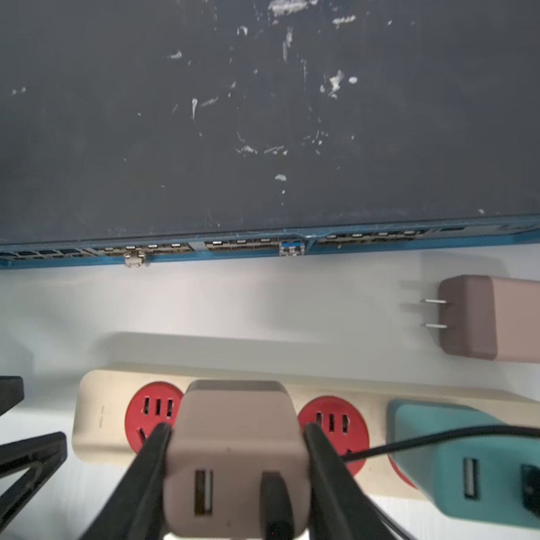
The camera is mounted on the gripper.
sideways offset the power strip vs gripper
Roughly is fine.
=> Left 7 cm.
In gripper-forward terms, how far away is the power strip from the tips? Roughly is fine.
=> 6 cm.
